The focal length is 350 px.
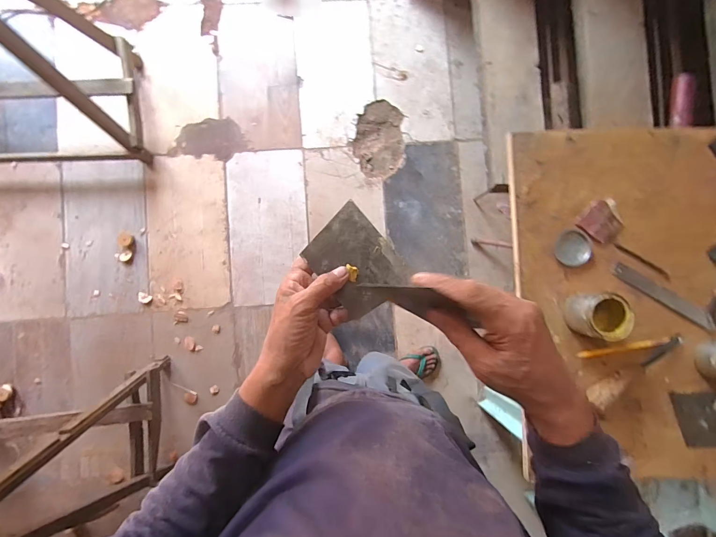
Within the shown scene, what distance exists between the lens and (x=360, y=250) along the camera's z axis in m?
0.415

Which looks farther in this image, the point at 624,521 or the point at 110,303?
the point at 110,303

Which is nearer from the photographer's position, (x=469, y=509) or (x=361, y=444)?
(x=469, y=509)

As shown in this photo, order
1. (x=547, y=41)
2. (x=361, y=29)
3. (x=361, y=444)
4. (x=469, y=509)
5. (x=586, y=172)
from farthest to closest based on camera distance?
1. (x=361, y=29)
2. (x=547, y=41)
3. (x=586, y=172)
4. (x=361, y=444)
5. (x=469, y=509)

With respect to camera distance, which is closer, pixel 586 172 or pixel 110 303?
pixel 586 172

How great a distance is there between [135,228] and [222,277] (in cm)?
37.9

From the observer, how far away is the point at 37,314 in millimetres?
1266

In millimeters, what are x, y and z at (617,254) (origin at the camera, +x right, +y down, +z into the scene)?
(449, -24, 607)

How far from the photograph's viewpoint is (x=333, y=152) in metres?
1.380

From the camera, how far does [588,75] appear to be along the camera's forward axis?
1028mm

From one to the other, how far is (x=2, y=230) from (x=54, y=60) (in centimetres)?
64.1

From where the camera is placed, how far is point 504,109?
46.31 inches

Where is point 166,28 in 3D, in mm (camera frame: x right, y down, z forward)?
(-744, -934, 1364)

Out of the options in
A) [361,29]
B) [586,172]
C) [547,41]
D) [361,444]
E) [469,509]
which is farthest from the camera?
[361,29]

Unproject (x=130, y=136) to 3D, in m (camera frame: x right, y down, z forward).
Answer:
(-0.776, -0.449, 1.197)

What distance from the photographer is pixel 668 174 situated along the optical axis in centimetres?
62.9

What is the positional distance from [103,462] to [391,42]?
192.2 cm

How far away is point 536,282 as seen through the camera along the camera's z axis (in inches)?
23.78

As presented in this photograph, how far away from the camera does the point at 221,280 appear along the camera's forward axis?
1.341m

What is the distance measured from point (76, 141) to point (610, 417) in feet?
5.851

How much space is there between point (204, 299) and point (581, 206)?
122.8 cm

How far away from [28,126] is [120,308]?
2.547ft

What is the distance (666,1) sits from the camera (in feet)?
3.380
